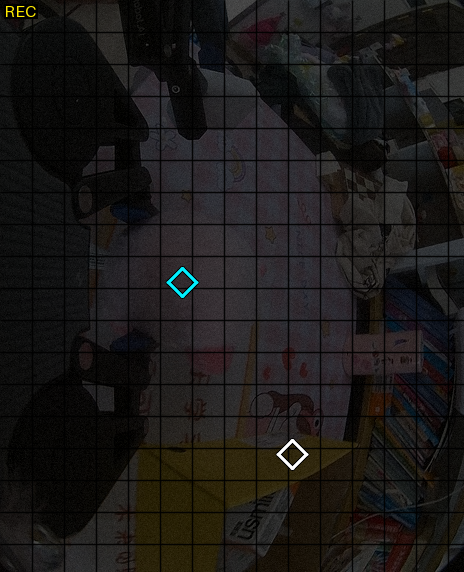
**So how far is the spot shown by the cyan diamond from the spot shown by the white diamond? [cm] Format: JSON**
{"value_cm": 23}

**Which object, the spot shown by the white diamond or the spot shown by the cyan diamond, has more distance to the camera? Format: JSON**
{"value": "spot shown by the white diamond"}

